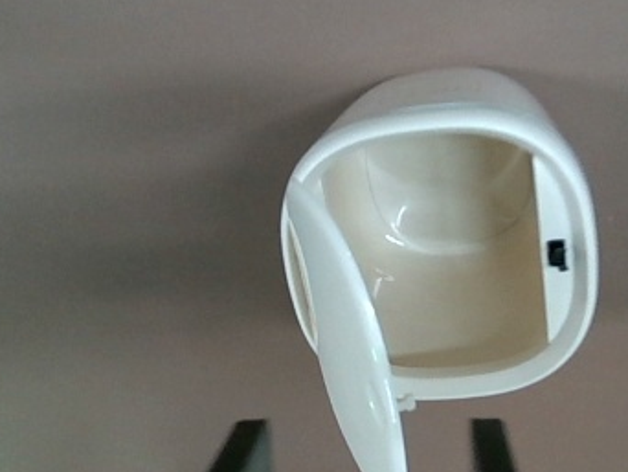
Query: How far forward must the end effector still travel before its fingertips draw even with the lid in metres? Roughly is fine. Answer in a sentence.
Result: Depth-wise, along the approach, the lid lies in front of the fingers by 0.12 meters.
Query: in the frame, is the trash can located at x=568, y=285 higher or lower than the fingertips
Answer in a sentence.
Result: In the frame, the trash can located at x=568, y=285 appears higher than the fingertips.
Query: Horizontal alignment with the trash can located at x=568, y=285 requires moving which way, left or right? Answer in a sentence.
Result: With respect to the fingers, the trash can is located on the right.
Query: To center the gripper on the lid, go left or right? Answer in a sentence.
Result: From the hand's current position, the lid is to the left.
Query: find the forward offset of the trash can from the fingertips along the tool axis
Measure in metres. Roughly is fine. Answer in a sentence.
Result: The axial distance from the jaws to the trash can is 0.14 meters.
